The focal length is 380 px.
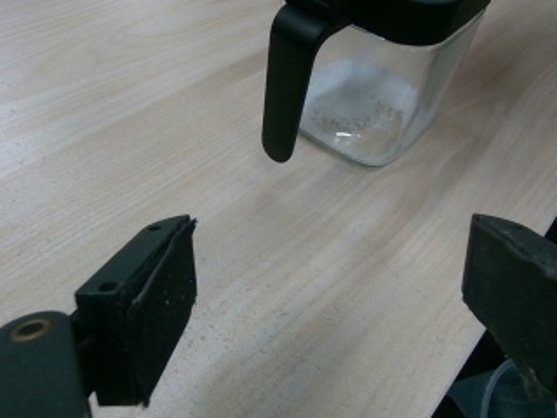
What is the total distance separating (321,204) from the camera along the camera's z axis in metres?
0.171

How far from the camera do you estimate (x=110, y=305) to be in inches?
2.51

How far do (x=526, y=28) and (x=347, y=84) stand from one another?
22.5cm

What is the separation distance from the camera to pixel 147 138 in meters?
0.192

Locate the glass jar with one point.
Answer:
(373,96)

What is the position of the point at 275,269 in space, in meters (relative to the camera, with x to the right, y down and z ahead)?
(-0.001, 0.024, 0.151)

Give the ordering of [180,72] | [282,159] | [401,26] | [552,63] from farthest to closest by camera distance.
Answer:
[552,63]
[180,72]
[282,159]
[401,26]

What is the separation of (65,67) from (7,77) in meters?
0.029

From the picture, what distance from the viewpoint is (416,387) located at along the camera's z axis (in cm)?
12.6

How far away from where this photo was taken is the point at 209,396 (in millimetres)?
123

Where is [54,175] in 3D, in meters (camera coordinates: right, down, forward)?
(-0.100, -0.015, 0.175)

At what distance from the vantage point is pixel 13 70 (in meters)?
0.220

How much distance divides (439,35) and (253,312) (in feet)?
0.386

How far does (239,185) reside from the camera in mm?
176

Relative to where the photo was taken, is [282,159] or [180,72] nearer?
[282,159]

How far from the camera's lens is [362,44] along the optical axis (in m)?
0.146

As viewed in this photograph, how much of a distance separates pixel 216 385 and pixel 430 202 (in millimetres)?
121

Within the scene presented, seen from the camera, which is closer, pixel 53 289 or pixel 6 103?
pixel 53 289
